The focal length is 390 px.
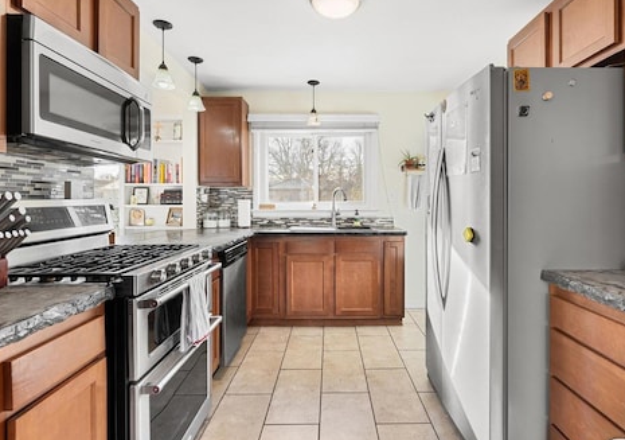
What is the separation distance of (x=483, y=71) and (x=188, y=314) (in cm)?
164

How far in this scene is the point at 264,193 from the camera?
4.54 m

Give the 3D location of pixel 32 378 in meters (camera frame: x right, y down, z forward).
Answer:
(-0.69, 0.39, 1.02)

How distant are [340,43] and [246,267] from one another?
6.46 feet

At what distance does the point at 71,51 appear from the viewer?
1.53 metres

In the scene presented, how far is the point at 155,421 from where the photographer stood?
1.49 metres

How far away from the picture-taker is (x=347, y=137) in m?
4.48

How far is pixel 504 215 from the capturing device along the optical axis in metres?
1.57

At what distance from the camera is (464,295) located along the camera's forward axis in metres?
1.81

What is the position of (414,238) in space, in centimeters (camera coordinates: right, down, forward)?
(118, 22, 445)

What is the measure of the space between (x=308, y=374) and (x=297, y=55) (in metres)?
2.51

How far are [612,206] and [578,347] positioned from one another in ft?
2.02

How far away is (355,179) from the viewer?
4502mm

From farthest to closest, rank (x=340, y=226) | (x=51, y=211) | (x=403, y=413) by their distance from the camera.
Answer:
(x=340, y=226), (x=403, y=413), (x=51, y=211)

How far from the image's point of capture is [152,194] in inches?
163

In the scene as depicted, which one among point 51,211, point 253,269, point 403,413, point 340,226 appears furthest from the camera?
point 340,226

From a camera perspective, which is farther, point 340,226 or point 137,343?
point 340,226

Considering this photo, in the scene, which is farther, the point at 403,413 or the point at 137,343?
the point at 403,413

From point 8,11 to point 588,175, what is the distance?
2.21 m

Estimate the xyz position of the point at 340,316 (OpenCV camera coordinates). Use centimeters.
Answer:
(27, 91, 368)

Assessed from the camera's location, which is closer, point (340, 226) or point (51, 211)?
point (51, 211)

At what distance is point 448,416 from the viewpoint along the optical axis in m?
2.11

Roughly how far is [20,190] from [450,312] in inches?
81.2
